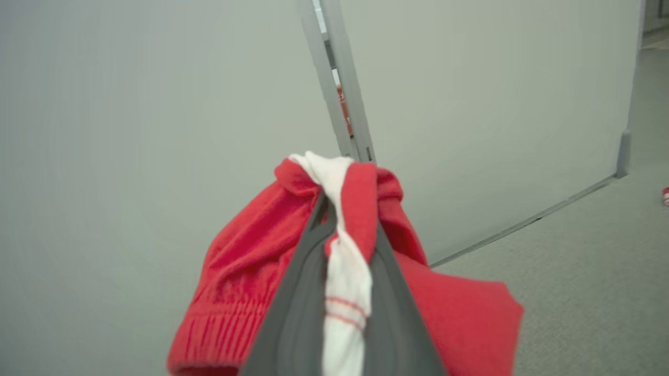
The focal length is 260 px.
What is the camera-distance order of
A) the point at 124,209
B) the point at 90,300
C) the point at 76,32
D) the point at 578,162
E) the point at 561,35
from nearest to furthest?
the point at 76,32 < the point at 124,209 < the point at 90,300 < the point at 561,35 < the point at 578,162

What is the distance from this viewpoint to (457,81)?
1.928 feet

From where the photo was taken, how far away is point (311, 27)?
1.610ft

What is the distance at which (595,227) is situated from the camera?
1.288 feet

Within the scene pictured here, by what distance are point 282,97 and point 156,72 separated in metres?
0.229

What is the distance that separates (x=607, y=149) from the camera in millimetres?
766

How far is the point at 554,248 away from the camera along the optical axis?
37.9cm

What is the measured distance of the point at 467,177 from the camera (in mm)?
678

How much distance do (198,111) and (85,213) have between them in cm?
31.8

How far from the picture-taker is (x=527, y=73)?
2.034 feet

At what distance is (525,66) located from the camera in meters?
0.612

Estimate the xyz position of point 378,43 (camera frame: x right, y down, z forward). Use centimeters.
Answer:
(9.3, -28.3, 52.8)

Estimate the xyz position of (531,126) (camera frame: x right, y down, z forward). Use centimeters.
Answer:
(53.2, -14.2, 67.2)

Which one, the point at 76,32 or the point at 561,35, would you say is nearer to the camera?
the point at 76,32

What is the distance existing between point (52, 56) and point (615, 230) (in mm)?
960

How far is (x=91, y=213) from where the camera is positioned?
1.649 feet

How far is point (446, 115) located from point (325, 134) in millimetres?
296

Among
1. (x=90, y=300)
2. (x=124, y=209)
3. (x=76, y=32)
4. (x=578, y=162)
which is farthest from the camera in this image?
(x=578, y=162)

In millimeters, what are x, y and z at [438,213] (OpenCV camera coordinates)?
(287, 95, 696)

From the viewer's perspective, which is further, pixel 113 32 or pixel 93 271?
pixel 93 271

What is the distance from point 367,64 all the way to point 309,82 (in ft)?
0.428

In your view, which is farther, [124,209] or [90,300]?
[90,300]
